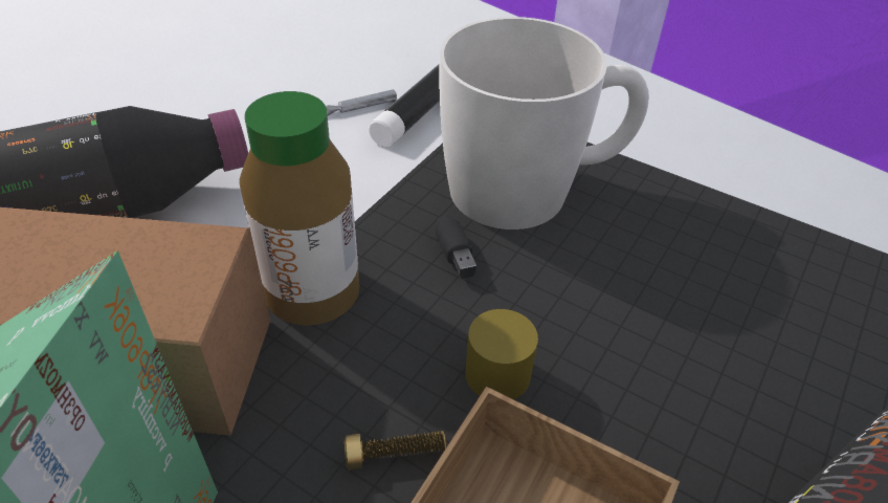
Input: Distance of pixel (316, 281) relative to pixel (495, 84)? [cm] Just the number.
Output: 15.3
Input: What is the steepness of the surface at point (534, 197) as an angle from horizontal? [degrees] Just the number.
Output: 82
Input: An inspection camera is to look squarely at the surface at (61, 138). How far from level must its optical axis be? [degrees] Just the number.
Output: 74
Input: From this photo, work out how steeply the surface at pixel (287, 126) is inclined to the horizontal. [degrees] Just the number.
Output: 0
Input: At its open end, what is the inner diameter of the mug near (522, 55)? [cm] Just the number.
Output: 7.3
